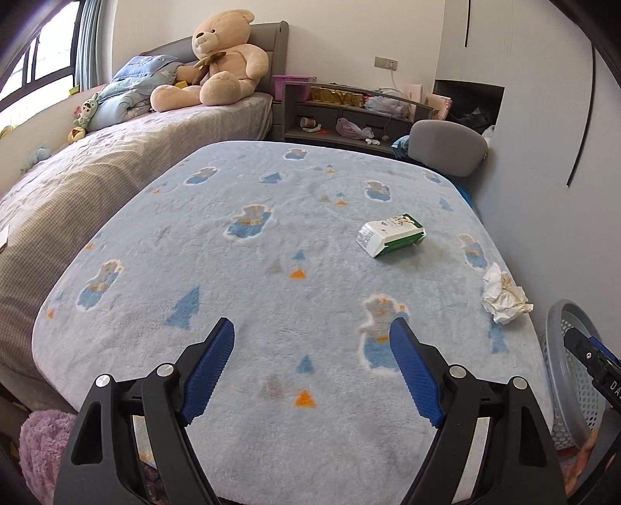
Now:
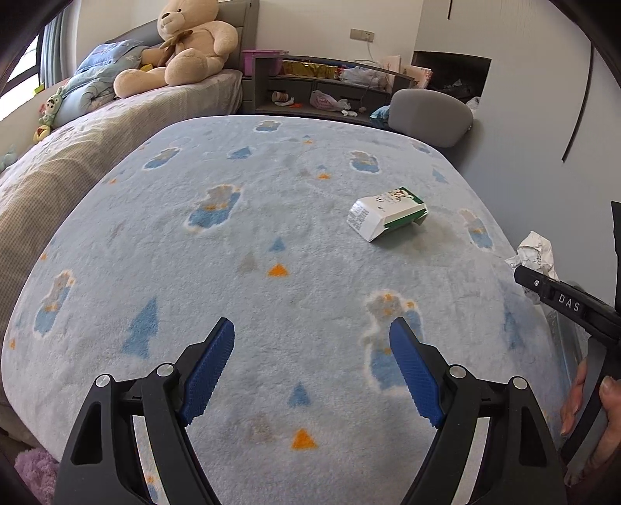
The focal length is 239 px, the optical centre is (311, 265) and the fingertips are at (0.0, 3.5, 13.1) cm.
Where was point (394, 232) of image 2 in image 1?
[396, 251]
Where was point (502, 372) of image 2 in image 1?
[483, 371]
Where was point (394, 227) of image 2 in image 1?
[394, 246]
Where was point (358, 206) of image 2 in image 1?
[365, 228]
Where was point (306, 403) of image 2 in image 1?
[310, 370]
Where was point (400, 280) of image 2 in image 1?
[395, 288]
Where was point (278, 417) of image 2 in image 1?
[287, 379]
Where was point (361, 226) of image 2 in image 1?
[368, 244]
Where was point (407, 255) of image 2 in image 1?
[404, 269]
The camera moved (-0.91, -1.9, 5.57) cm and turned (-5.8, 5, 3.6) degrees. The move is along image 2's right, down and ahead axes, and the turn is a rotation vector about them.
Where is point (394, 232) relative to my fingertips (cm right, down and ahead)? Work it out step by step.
Match in image 1: (396, 251)
Lens distortion: small
Without the rotation = (396, 251) rotated by (5.8, -5, -3.6) degrees = (372, 223)
Shift in x = 372 − 394 = -22 px
Pixels from centre = 372 − 311 = 61 px
Depth = (focal length × move right − pixels from centre × move ahead) ÷ shift = (239 × (-0.91) − 61 × 5.57) ÷ (-22) = (-217.49 − 339.77) ÷ (-22) = -557.26 ÷ (-22) = 25.3 cm
Right of the camera ≈ 9.2 cm
Down from the camera ≈ -3.6 cm
From the fingertips = (right, down, depth) − fingertips = (9.2, -3.6, 25.3) − (0.0, 3.5, 13.1) = (9.2, -7.1, 12.2) cm
Between the fingers? no
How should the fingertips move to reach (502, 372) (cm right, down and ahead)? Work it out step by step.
Match in image 1: (483, 371)
Lens distortion: too large to triangulate
Estimated depth ≈ 14.8 cm
Right of the camera ≈ 17.2 cm
Down from the camera ≈ 9.7 cm
From the fingertips = (right, down, depth) − fingertips = (17.2, 9.7, 14.8) − (0.0, 3.5, 13.1) = (17.2, 6.2, 1.7) cm
Between the fingers? no
